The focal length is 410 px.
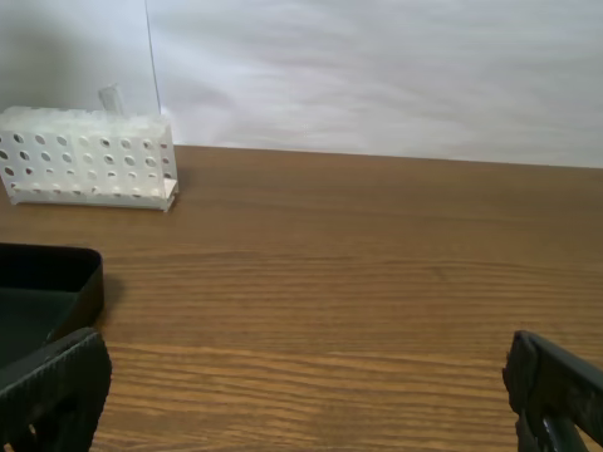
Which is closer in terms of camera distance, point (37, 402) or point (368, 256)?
point (37, 402)

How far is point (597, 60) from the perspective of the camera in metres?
0.54

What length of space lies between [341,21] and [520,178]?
332 millimetres

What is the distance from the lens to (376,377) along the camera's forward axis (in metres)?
0.29

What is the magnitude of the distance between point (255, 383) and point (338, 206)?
0.26 metres

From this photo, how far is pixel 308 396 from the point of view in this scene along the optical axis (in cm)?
27.8

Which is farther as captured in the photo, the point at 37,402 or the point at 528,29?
the point at 528,29

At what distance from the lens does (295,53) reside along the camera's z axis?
0.55 metres

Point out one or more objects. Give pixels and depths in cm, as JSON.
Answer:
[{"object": "rack", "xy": [82, 158], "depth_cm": 43.9}]

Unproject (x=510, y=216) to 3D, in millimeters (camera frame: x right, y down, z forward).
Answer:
(254, -11, 494)

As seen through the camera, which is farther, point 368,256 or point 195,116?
point 195,116

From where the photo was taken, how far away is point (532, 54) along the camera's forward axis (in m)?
0.54

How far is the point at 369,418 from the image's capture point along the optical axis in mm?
265

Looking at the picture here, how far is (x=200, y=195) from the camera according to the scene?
0.50m

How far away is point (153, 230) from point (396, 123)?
369 mm

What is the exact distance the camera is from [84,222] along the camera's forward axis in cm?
43.8

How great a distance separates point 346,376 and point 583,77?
53.0 cm

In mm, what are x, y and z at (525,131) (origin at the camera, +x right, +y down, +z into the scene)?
(327, -138, 594)
